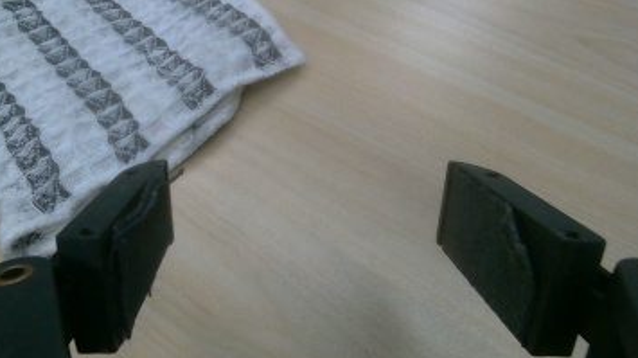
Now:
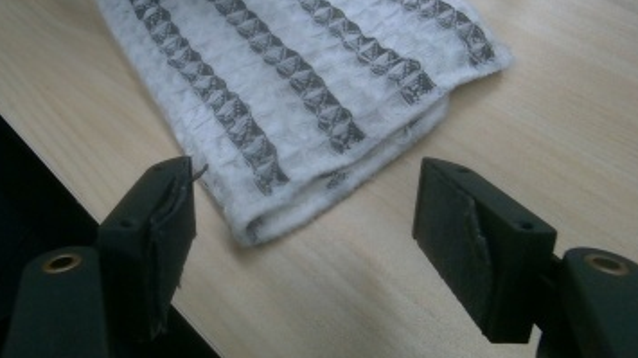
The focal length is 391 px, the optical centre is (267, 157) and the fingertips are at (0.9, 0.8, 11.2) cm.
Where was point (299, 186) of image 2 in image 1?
[76, 200]
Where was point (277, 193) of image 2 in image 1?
[58, 209]
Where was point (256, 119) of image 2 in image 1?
[43, 141]
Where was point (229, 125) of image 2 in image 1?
[18, 149]
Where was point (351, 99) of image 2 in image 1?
[143, 111]
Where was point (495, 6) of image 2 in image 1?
[300, 10]
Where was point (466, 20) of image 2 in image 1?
[256, 26]
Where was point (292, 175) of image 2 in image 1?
[74, 190]
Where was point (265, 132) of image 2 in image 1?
[51, 152]
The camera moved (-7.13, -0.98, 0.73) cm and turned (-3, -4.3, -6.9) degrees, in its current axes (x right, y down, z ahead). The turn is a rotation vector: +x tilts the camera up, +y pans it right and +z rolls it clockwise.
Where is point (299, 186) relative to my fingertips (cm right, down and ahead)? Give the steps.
In image 1: (76, 200)
Lens distortion: small
With the camera's turn undone = (76, 200) rotated by (3, 4.3, 6.9) degrees = (109, 158)
Disparity in x = 109 - 299 = -190 px
Pixels from centre = 109 - 267 = -158 px
Depth = (focal length * move right - pixels from centre * move ahead) / disparity = (391 * (-7.13) - (-158) * 0.73) / (-190) = (-2787.83 - (-115.34)) / (-190) = -2672.49 / (-190) = 14.1 cm
Right of the camera = (x - centre x) * depth / focal length = (299 - 267) * 14.1 / 391 = 1.2 cm
Down from the camera = (y - centre y) * depth / focal length = (186 - 157) * 14.1 / 391 = 1.0 cm
From the fingertips = (right, down, depth) - fingertips = (1.2, 1.0, 14.1) - (0.9, 0.8, 11.2) = (0.3, 0.2, 2.9) cm
Is that point where the fingertips would close? no
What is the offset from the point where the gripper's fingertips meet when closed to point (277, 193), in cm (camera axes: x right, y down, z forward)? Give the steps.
In image 1: (58, 209)
Lens distortion: small
With the camera's turn undone = (58, 209) rotated by (3, 4.3, 6.9) degrees = (92, 164)
Disparity in x = 92 - 277 = -185 px
Pixels from centre = 92 - 267 = -175 px
Depth = (focal length * move right - pixels from centre * move ahead) / disparity = (391 * (-7.13) - (-175) * 0.73) / (-185) = (-2787.83 - (-127.75)) / (-185) = -2660.08 / (-185) = 14.4 cm
Right of the camera = (x - centre x) * depth / focal length = (277 - 267) * 14.4 / 391 = 0.4 cm
Down from the camera = (y - centre y) * depth / focal length = (193 - 157) * 14.4 / 391 = 1.3 cm
From the fingertips = (right, down, depth) - fingertips = (0.4, 1.3, 14.4) - (0.9, 0.8, 11.2) = (-0.5, 0.5, 3.2) cm
Is that point where the fingertips would close? no
